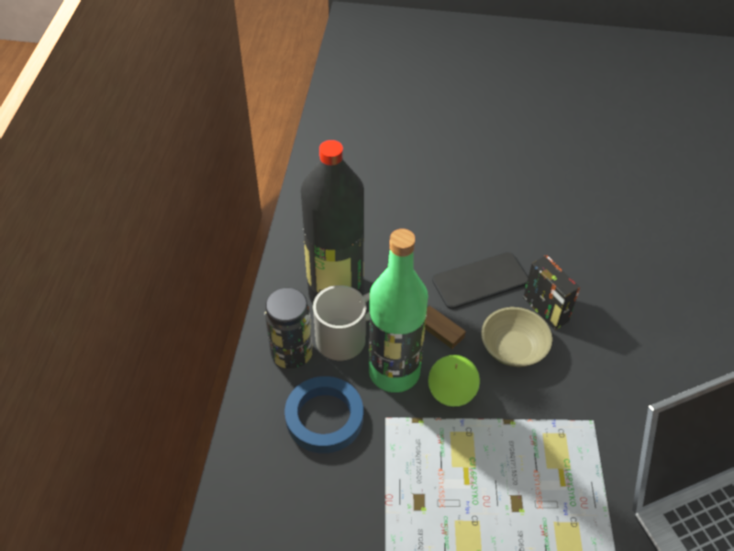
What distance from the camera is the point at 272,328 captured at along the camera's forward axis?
1.220 metres

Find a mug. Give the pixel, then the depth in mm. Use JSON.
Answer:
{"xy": [340, 312], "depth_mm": 1335}

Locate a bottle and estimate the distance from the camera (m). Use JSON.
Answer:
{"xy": [397, 319], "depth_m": 1.129}

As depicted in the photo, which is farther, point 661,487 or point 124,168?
point 124,168

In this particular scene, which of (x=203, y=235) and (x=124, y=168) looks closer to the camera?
(x=124, y=168)

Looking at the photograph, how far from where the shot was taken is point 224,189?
202.4 cm

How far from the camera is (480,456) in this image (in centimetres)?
121.2

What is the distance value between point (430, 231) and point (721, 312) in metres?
0.478

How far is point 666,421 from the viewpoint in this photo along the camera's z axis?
1.051 meters

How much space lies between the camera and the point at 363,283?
1.398 m

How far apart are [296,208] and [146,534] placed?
0.737 metres

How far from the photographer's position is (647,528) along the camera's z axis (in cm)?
113.8

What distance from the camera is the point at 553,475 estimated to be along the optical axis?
1195 millimetres

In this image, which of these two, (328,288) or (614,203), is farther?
(614,203)

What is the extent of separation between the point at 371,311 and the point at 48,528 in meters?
0.566

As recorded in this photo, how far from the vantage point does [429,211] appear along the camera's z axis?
1.494 m

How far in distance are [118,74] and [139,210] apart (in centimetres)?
25.1

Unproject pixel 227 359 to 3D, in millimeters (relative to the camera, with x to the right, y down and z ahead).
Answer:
(-350, 210, 2182)

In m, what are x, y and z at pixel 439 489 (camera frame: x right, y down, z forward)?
(0.099, 0.290, 1.181)
